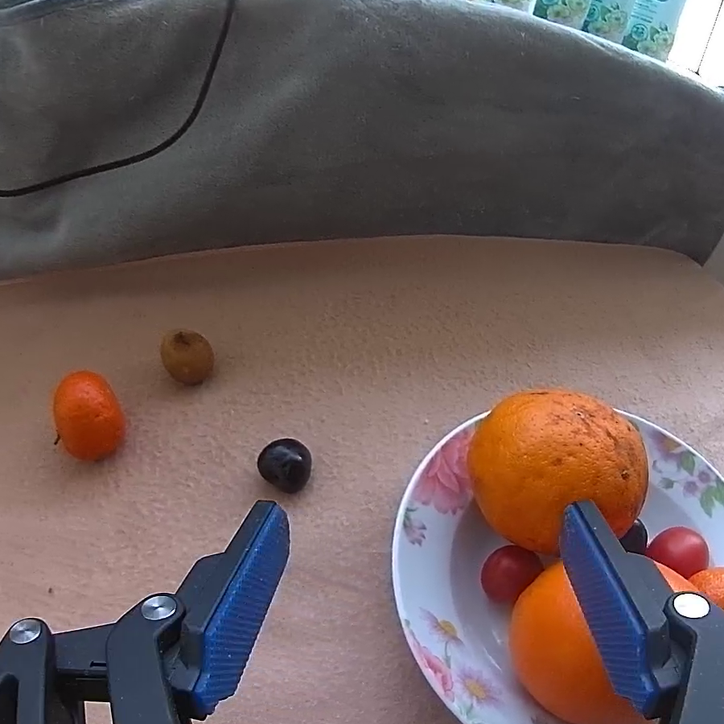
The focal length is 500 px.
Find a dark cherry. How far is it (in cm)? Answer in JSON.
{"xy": [284, 464], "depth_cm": 20.4}
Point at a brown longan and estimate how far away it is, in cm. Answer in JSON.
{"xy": [187, 355], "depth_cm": 22.8}
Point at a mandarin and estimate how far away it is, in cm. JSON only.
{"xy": [87, 414], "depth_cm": 17.9}
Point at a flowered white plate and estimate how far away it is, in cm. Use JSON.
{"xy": [435, 593], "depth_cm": 17.0}
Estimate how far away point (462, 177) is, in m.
0.32
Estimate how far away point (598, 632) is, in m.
0.09
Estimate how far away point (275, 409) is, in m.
0.24
